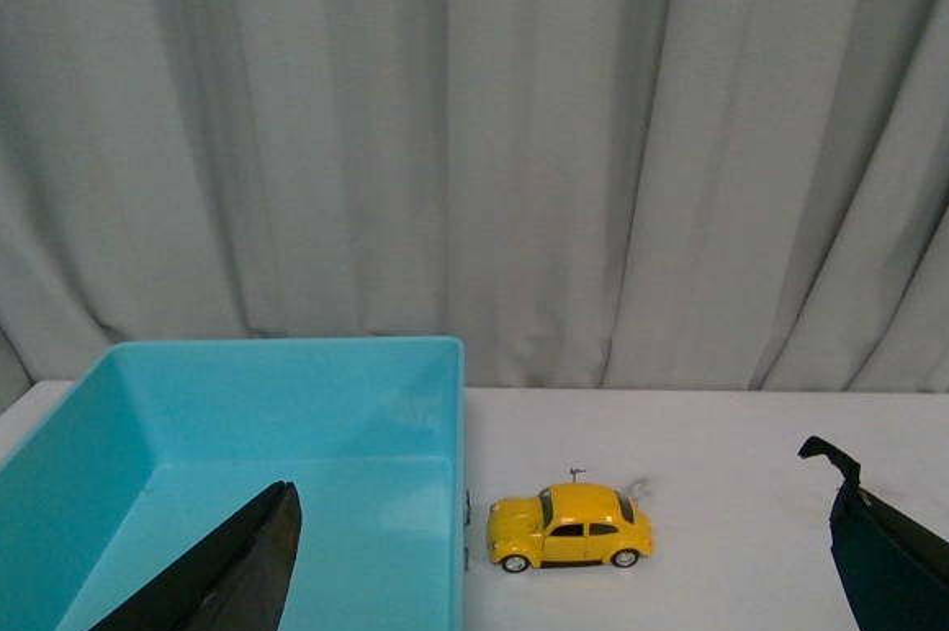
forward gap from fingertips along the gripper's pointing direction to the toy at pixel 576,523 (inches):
8.3
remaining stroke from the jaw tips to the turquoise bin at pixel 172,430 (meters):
0.305
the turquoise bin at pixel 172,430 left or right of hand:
left
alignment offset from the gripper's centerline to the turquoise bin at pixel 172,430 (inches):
left 9.6, down 8.7
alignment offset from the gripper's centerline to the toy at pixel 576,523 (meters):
right 0.042, down 0.220
